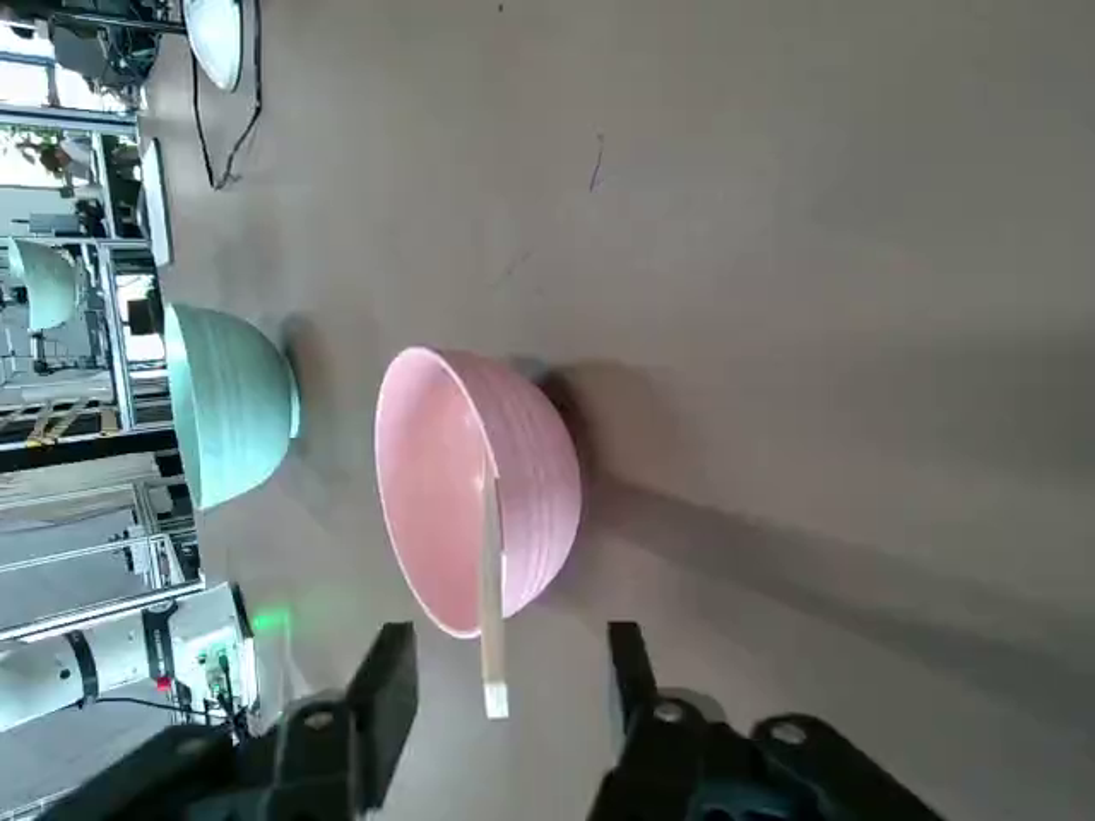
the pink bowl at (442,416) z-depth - 31.6 cm
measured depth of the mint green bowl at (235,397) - 57.2 cm
